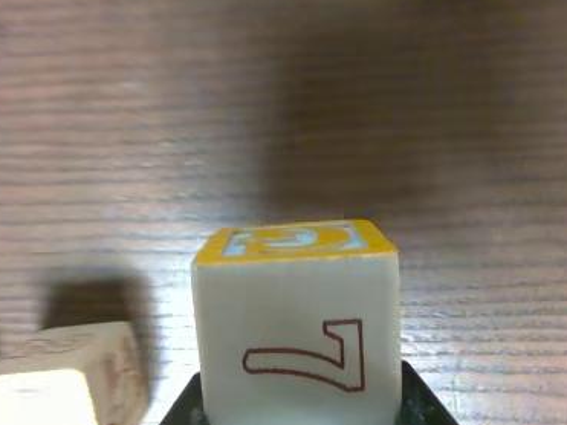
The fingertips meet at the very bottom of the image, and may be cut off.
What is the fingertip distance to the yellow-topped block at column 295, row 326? Close to 2.6 centimetres.
